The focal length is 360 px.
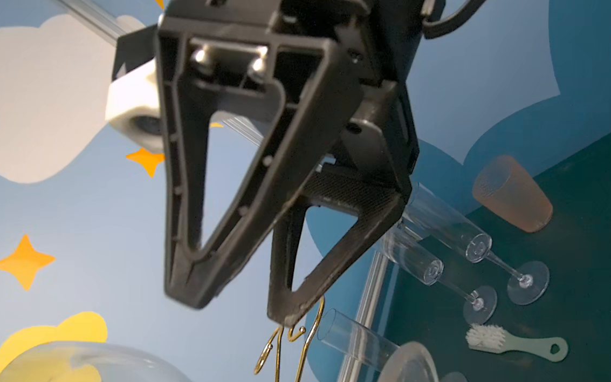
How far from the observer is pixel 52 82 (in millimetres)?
744

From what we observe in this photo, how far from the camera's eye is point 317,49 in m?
0.11

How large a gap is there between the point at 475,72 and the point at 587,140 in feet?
0.76

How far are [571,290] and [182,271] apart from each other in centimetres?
51.7

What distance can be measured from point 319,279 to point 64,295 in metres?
0.58

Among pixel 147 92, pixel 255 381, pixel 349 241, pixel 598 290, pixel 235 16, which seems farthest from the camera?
pixel 255 381

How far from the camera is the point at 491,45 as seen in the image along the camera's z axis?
572mm

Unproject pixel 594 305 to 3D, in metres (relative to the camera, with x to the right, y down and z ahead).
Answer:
(0.361, 0.131, 0.390)

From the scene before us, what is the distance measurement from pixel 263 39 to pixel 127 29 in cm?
82.0

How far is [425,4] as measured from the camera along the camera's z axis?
149 millimetres

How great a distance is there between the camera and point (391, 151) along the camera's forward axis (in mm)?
141

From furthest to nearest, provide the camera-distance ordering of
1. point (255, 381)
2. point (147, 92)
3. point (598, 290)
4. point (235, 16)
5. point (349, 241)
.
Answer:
point (255, 381), point (598, 290), point (147, 92), point (349, 241), point (235, 16)

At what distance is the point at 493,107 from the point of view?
634 millimetres

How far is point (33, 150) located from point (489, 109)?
771 millimetres

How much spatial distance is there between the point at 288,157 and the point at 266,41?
34 mm

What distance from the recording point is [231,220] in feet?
0.36

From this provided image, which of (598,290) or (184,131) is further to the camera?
(598,290)

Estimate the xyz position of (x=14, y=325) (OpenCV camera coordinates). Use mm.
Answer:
(-402, 180, 559)

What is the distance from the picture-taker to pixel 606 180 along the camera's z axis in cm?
47.7

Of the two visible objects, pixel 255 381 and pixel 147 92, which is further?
pixel 255 381

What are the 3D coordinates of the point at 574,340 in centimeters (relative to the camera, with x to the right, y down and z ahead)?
(33.5, 17.1, 38.8)

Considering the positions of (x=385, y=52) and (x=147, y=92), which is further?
(x=147, y=92)

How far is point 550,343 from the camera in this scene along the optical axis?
408 millimetres
